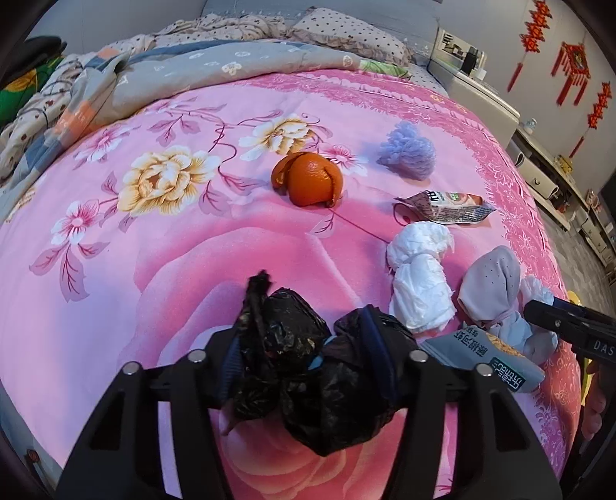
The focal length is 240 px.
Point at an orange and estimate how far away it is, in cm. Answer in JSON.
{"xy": [311, 179], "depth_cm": 18.4}
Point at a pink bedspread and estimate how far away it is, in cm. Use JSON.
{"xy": [129, 254], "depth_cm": 13.6}
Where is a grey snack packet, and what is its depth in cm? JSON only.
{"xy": [469, 346], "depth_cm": 10.1}
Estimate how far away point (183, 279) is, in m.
0.14
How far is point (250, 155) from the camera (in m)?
0.23
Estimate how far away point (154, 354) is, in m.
0.11
